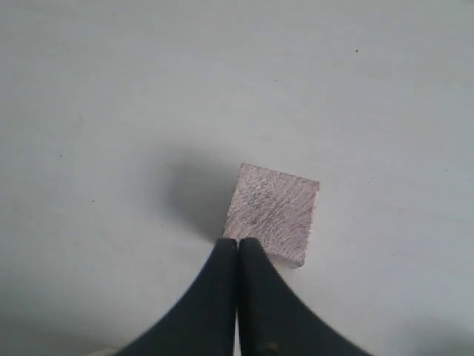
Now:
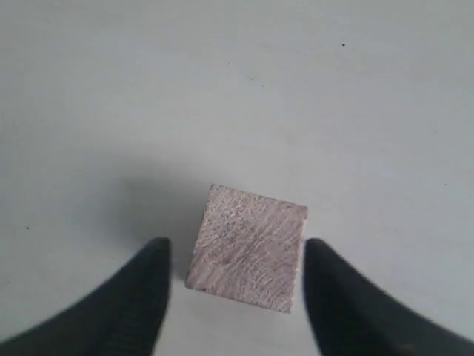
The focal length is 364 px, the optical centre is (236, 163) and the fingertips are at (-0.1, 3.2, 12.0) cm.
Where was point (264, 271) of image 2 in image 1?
[283, 230]
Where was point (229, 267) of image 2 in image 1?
[256, 227]
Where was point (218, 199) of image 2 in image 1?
[247, 175]
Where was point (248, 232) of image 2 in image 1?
[271, 200]
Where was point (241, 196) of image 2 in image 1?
[265, 173]
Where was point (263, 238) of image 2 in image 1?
[283, 205]
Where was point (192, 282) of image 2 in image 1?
[227, 237]
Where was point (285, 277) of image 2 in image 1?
[300, 235]
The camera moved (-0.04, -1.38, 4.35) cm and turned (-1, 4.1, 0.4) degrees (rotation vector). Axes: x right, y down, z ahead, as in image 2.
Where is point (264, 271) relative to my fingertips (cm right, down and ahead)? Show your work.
In image 1: (283, 230)
Lens distortion: small
Without the rotation = (283, 230) rotated by (1, -4.1, -0.4) degrees = (257, 223)
Parallax in y = 223 - 271 = -48 px
Pixels from centre = 223 - 163 = 60 px
Depth = (focal length · move down - pixels from centre · move ahead) / parallax = (364 · (-1.38) - 60 · 4.35) / (-48) = (-502.32 - 261) / (-48) = -763.32 / (-48) = 15.9 cm
Right of the camera = (x - centre x) · depth / focal length = (264 - 236) · 15.9 / 364 = 1.2 cm
Down from the camera = (y - centre y) · depth / focal length = (271 - 163) · 15.9 / 364 = 4.7 cm
Offset = (right, down, depth) - fingertips = (1.2, 4.7, 15.9) - (-0.1, 3.2, 12.0) = (1.3, 1.5, 3.9) cm
Between the fingers? no
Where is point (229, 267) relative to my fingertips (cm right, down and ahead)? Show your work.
In image 1: (256, 227)
Lens distortion: small
Without the rotation = (256, 227) rotated by (1, -4.1, -0.4) degrees = (230, 220)
Parallax in y = 220 - 267 = -47 px
Pixels from centre = 220 - 163 = 57 px
Depth = (focal length · move down - pixels from centre · move ahead) / parallax = (364 · (-1.38) - 57 · 4.35) / (-47) = (-502.32 - 247.95) / (-47) = -750.27 / (-47) = 16.0 cm
Right of the camera = (x - centre x) · depth / focal length = (229 - 236) · 16.0 / 364 = -0.3 cm
Down from the camera = (y - centre y) · depth / focal length = (267 - 163) · 16.0 / 364 = 4.6 cm
Offset = (right, down, depth) - fingertips = (-0.3, 4.6, 16.0) - (-0.1, 3.2, 12.0) = (-0.2, 1.4, 4.0) cm
Between the fingers? no
